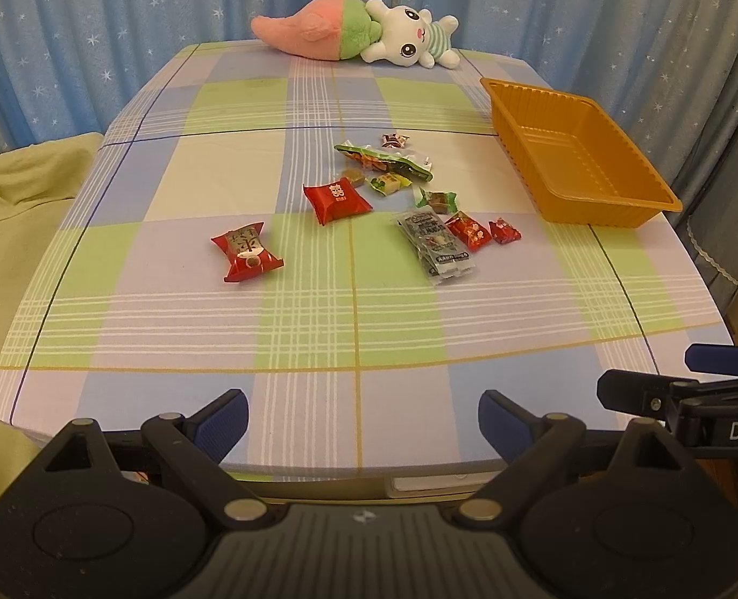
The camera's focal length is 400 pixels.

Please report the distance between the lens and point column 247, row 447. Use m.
Approximately 0.257 m.
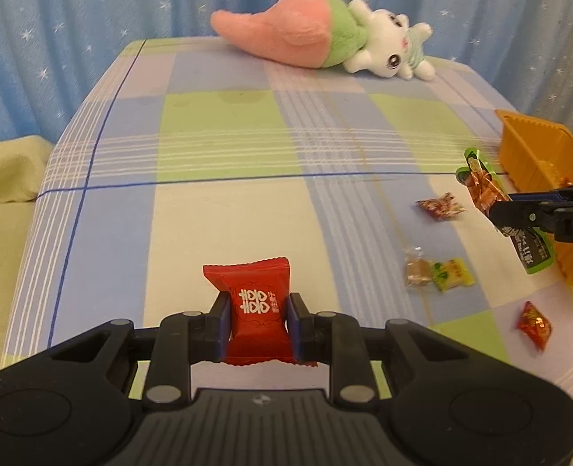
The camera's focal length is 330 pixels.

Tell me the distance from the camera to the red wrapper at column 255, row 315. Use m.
Approximately 0.143 m.
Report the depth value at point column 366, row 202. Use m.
Approximately 0.320 m.
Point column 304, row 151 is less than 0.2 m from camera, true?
No.
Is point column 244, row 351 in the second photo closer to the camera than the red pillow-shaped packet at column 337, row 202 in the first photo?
Yes.
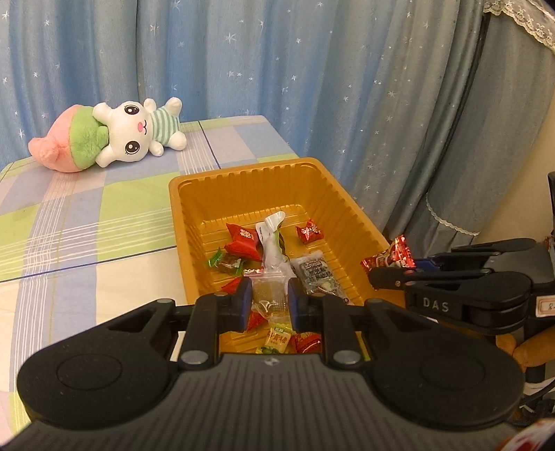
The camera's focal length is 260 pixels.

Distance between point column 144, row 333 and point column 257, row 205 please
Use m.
Approximately 0.312 m.
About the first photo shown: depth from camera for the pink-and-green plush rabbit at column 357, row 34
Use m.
Approximately 0.587 m.
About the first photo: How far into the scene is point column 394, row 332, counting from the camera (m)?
Approximately 0.324 m.
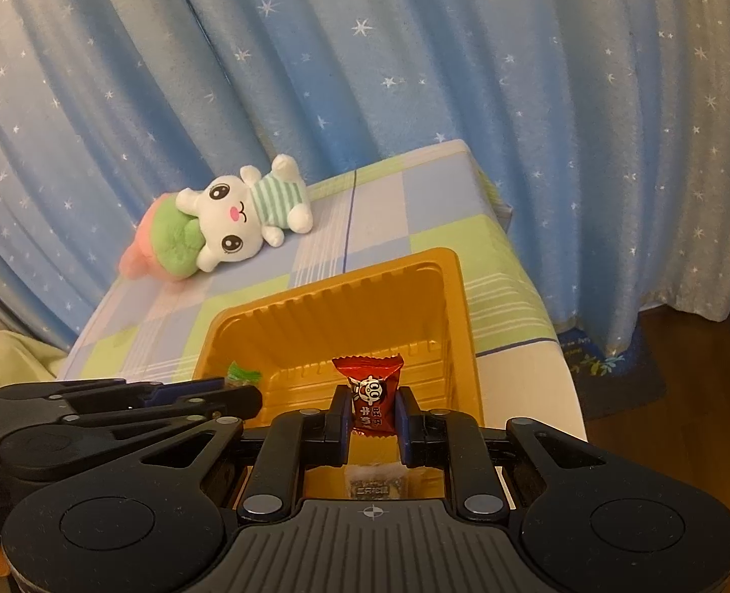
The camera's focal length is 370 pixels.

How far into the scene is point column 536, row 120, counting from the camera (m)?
Approximately 0.606 m.
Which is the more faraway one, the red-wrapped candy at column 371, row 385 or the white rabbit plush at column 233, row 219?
The white rabbit plush.
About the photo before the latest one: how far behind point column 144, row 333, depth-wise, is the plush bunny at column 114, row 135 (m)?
Approximately 0.328 m.
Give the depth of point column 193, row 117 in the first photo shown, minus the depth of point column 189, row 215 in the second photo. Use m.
0.219 m.
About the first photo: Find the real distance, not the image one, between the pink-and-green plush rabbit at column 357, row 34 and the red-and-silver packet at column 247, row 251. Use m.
Approximately 0.501 m.
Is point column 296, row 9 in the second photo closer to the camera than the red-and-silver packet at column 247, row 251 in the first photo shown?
No.
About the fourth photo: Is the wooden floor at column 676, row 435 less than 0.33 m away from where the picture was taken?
No.
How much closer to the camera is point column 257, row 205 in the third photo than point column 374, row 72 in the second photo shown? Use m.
0.129 m.
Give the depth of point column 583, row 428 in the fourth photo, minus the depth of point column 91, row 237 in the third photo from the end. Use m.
-0.057 m.
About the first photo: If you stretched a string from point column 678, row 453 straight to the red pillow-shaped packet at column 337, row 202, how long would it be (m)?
Approximately 0.353 m.
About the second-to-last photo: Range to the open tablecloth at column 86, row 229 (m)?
Approximately 0.319 m.
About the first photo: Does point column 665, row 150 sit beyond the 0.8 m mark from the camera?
Yes.
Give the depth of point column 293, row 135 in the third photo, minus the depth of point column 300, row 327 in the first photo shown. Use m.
0.568 m.
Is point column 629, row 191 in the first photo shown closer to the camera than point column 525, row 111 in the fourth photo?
Yes.
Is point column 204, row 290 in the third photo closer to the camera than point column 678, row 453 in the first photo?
No.
